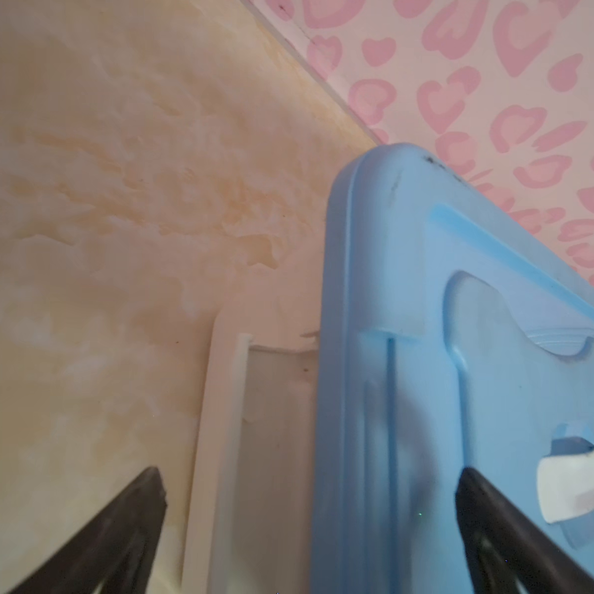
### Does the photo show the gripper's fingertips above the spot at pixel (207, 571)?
Yes.

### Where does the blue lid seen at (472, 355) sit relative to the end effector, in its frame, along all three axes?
Shift 6.3 centimetres to the right, 1.4 centimetres up and 3.9 centimetres forward.

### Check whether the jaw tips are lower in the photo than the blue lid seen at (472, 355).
Yes.

